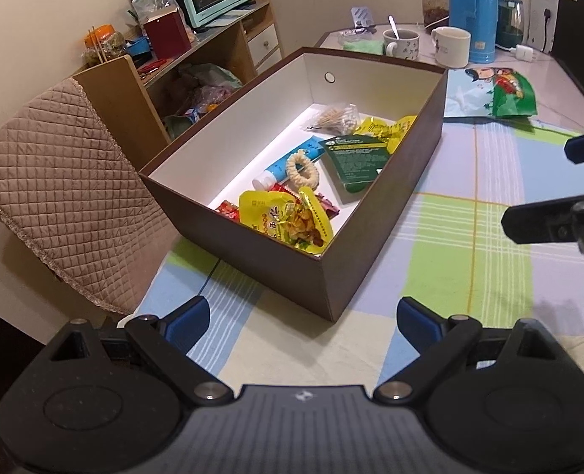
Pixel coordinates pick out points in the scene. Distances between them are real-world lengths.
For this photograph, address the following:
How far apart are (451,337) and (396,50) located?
692 mm

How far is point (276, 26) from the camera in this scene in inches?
50.87

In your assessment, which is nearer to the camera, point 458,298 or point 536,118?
point 458,298

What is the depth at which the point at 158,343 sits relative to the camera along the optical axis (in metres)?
0.08

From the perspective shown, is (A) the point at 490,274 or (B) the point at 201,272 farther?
(B) the point at 201,272

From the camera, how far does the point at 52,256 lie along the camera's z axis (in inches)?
25.76

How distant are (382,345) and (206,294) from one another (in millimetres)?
200

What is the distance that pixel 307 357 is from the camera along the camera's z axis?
28.5 centimetres

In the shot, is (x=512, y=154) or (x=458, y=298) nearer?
(x=458, y=298)

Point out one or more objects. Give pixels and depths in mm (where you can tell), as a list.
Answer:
- brown box (377,226)
- yellow snack pouch (283,218): 343 mm
- pale woven ring (302,168)
- yellow packet (387,128): 433 mm
- dark green packet (357,157): 392 mm

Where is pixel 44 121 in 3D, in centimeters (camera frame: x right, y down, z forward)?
(-66.0, -29.4, 59.7)

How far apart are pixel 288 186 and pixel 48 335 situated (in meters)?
1.10

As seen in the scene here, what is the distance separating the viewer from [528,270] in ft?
0.92

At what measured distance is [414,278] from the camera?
1.020 feet

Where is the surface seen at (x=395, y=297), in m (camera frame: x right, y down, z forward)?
(0.104, 0.062, 0.303)

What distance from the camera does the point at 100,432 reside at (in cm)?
4.2

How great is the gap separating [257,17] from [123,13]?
642 millimetres

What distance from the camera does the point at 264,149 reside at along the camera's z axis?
0.49 metres
